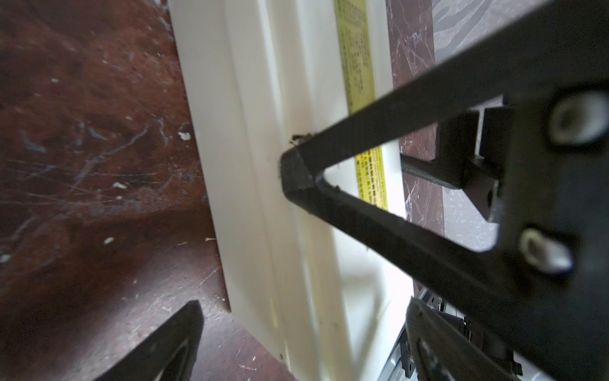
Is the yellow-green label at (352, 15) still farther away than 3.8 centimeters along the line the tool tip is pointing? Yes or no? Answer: yes
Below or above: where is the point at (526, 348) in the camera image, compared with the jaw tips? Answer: below
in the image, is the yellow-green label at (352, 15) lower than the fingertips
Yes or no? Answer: no
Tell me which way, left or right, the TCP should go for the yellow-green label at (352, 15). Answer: right
